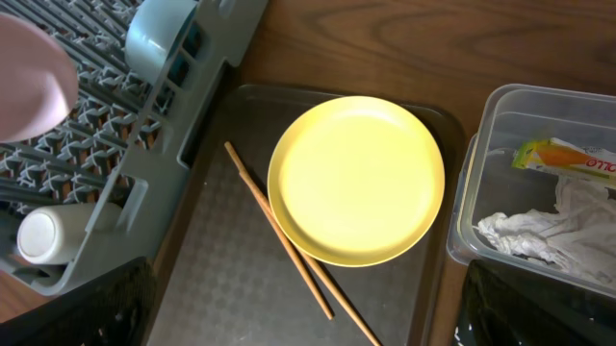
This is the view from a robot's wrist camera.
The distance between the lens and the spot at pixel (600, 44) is 33 cm.
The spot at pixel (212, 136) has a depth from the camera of 40 cm.
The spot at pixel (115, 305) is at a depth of 8 cm.
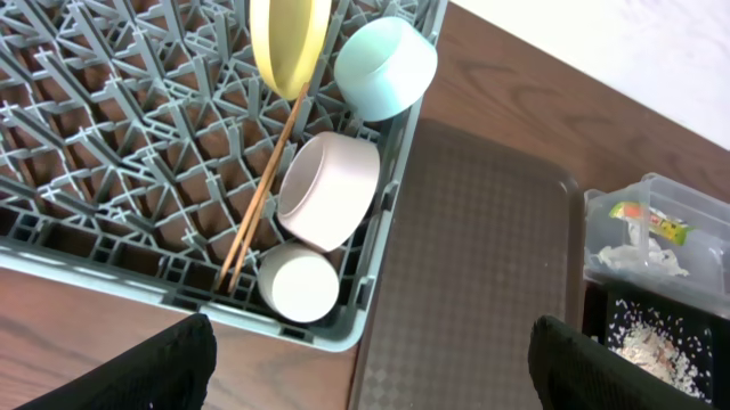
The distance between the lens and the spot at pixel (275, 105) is 43 cm.
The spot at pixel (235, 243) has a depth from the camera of 38 cm.
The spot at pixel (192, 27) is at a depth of 43 cm.
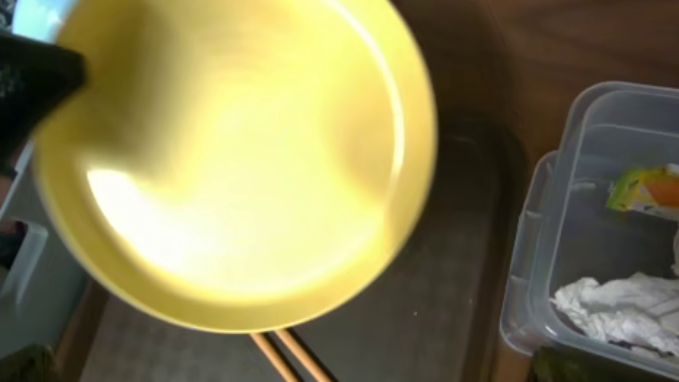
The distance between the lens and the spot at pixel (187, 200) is 23 cm.
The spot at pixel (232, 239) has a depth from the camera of 23 cm.
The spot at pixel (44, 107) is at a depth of 19 cm.
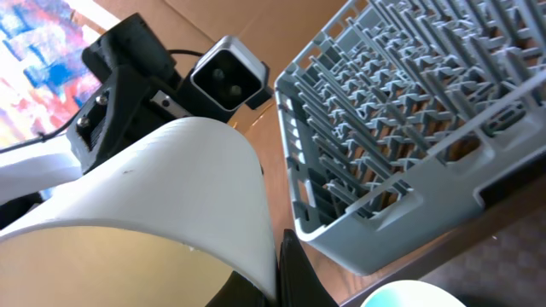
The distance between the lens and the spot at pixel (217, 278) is 12 cm.
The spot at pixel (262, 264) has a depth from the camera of 7 cm.
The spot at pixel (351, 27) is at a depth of 61 cm.
